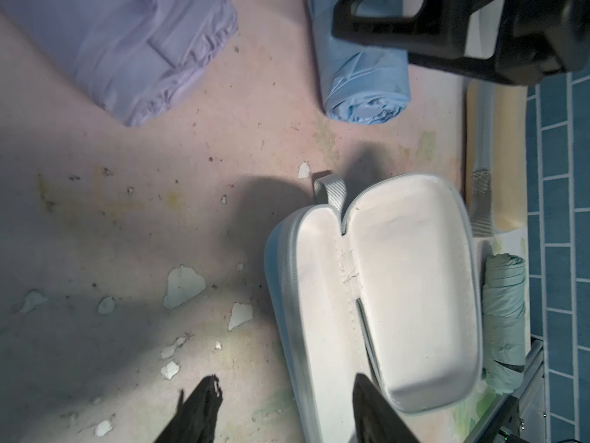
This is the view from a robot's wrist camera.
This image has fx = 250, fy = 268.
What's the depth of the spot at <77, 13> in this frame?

2.9 inches.

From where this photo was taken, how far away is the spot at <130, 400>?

4.0 inches.

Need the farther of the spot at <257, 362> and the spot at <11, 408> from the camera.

The spot at <257, 362>.

